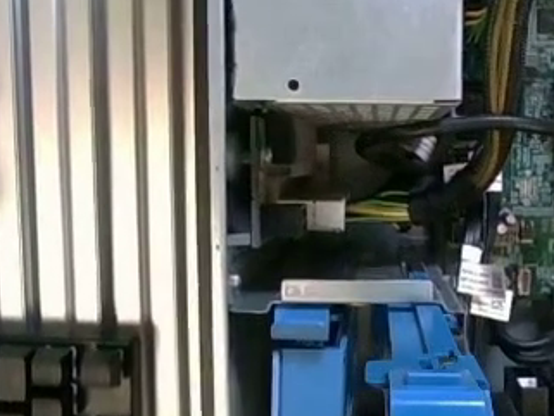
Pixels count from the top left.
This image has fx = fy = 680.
Which is at a greater distance from the camera, the surface at (152, 123) or the surface at (308, 340)?
Answer: The surface at (152, 123)
So how far is the surface at (308, 340) from the surface at (76, 202)?
Answer: 0.213 m
Is the surface at (76, 202) less than 0.3 m out from the lens?
Answer: No
The surface at (406, 9) and the surface at (137, 344): which one is nearer to the camera?
Answer: The surface at (406, 9)
From the camera, how far is the surface at (339, 358)?
Answer: 0.201 m
How far is the surface at (406, 9) located from the surface at (339, 358)?
Answer: 0.102 m
Tell me how far into the scene the surface at (446, 389) sits, measured from the camera.
Answer: 0.123 m
